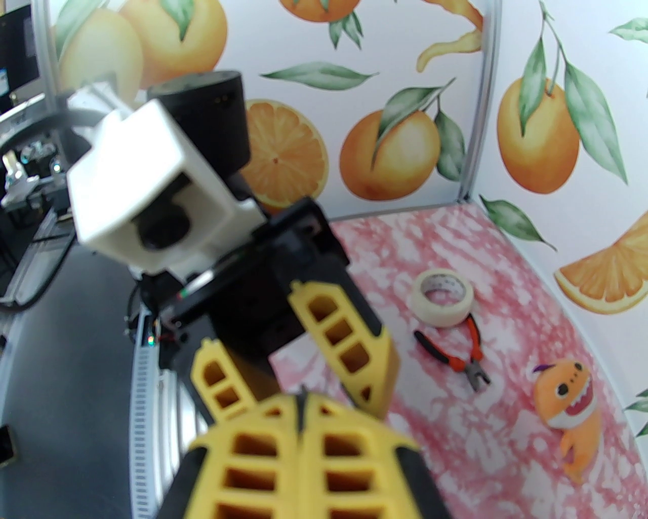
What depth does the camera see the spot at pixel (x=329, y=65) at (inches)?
About 24.9 in

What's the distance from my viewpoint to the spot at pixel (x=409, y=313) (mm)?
About 573 mm

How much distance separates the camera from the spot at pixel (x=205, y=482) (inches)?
About 1.8 in

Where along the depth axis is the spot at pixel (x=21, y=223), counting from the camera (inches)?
About 92.1 in

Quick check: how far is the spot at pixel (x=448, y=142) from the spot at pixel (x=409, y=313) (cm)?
About 49.5 cm

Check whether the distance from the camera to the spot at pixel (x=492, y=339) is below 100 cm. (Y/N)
Y

